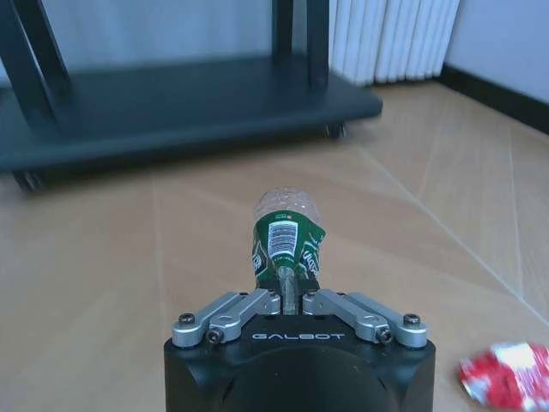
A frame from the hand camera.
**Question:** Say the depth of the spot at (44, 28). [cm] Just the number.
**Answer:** 64.9

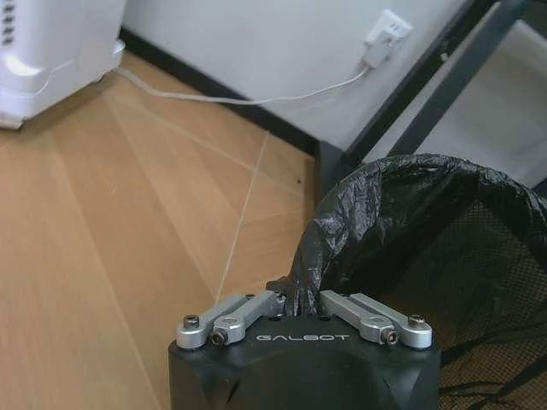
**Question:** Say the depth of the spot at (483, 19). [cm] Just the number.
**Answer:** 68.6

